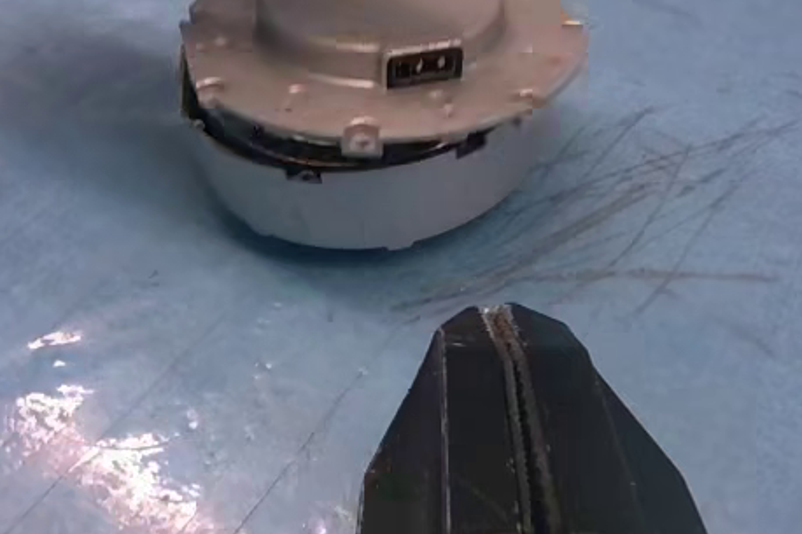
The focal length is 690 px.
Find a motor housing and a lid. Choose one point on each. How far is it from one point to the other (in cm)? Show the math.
Motor housing: at (370, 186), depth ≈ 14.7 cm
Lid: at (387, 32), depth ≈ 15.1 cm
Gap across the image ≈ 3.4 cm
Depth gap = 15.1 − 14.7 = 0.4 cm
Distance = √(gap across the image² + depth gap²) = √(3.4² + 0.4²) = 3.4 cm
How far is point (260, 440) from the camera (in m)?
0.144
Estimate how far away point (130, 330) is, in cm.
16.4
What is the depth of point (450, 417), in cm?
7.1
